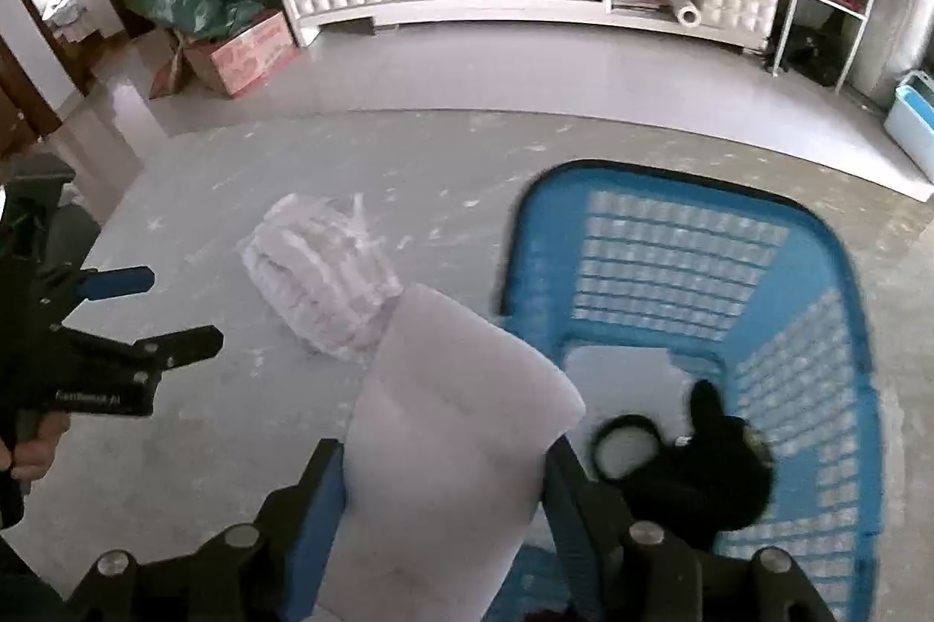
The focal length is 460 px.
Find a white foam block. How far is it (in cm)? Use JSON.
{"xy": [459, 412], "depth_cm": 11.3}
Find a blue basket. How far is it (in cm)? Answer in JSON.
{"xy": [723, 275], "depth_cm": 22.8}
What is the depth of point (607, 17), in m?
1.177
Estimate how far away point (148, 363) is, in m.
0.164
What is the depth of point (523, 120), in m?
0.414
